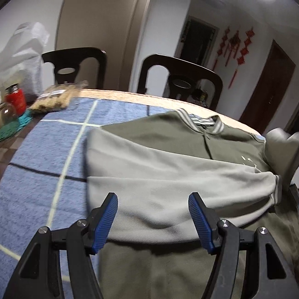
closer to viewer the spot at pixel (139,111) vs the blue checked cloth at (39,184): The blue checked cloth at (39,184)
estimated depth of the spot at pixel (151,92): 75 inches
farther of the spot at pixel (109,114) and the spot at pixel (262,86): The spot at pixel (262,86)
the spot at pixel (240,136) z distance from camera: 16 inches
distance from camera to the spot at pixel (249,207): 7 inches
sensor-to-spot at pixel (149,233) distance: 6 inches
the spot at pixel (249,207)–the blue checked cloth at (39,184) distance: 14 inches
